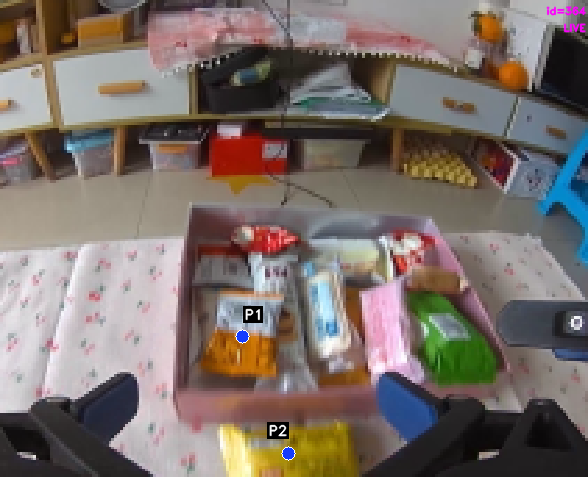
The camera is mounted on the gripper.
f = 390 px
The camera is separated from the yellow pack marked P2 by 8 in.
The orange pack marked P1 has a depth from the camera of 10 in.
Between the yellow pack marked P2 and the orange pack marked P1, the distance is 3 in.
